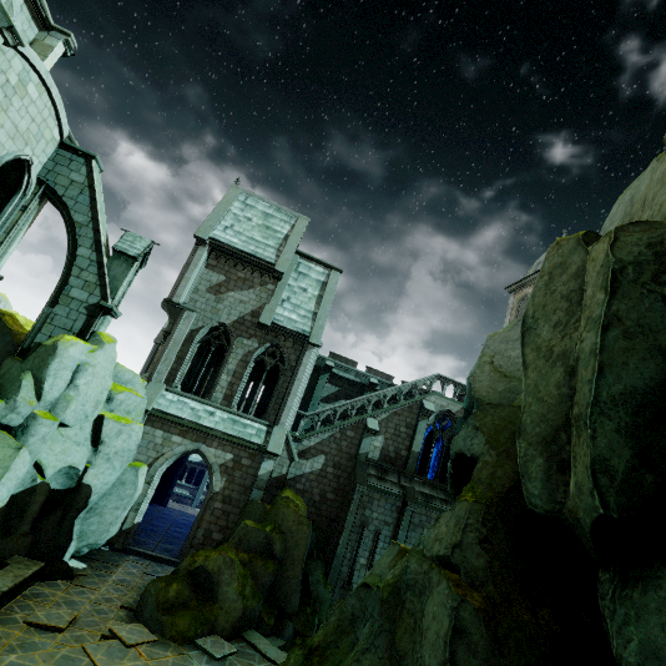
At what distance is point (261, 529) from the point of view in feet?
56.4

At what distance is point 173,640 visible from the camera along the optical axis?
12408 millimetres

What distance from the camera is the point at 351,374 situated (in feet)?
88.8

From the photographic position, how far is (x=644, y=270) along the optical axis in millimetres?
5519

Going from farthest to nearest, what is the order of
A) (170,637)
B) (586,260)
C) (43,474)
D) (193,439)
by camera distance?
(193,439)
(43,474)
(170,637)
(586,260)

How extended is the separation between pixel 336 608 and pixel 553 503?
698 centimetres

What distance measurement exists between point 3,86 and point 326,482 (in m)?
21.8

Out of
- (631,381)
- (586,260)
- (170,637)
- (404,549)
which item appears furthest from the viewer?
(170,637)

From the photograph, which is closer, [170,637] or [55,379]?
[170,637]

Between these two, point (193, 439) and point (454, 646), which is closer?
point (454, 646)

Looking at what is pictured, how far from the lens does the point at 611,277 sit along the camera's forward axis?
18.8ft

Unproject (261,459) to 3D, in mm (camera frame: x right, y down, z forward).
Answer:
(-3719, 6642, 20982)

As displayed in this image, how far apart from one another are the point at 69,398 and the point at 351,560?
15.7 m

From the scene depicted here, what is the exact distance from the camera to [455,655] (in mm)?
6245

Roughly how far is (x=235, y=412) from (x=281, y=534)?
686 centimetres

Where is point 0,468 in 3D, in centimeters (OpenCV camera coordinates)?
(-1019, 417, 1266)

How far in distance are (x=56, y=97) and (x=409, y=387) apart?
22.2 metres

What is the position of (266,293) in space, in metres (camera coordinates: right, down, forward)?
(-3.93, -2.31, 23.96)

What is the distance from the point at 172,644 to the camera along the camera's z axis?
1223cm

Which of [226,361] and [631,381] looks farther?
[226,361]

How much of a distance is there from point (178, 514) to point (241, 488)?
11.2 m

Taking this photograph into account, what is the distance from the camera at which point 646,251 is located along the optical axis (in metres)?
5.57

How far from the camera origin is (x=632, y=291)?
218 inches
